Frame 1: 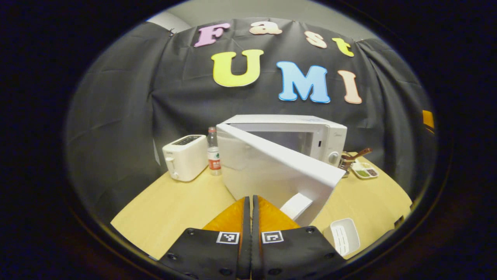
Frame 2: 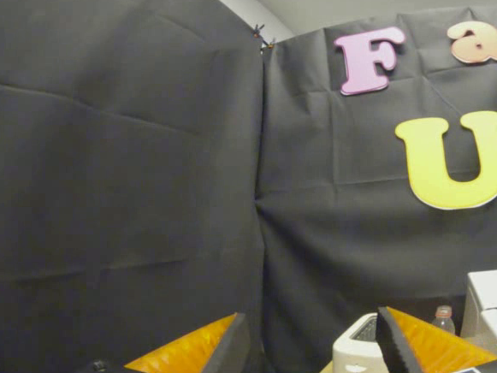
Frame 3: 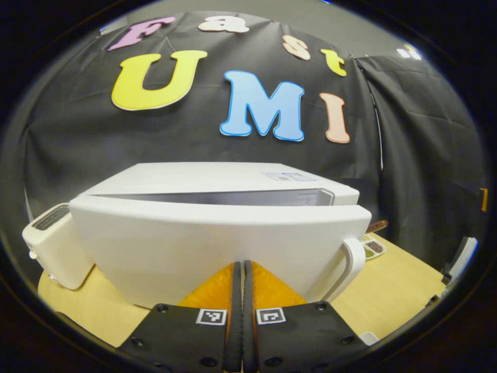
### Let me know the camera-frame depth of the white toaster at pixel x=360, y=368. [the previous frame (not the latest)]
That's 0.377m.

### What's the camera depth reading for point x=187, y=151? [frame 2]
Looks like 0.781m.

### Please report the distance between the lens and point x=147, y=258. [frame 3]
Approximately 0.120m.

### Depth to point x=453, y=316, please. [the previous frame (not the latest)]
Close to 0.547m.

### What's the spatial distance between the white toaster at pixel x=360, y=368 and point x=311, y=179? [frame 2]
Best guess: 0.678m.

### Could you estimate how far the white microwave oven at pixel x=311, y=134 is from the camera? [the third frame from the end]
The camera is 0.392m from the white microwave oven at pixel x=311, y=134.

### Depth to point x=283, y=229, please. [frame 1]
Approximately 0.073m.

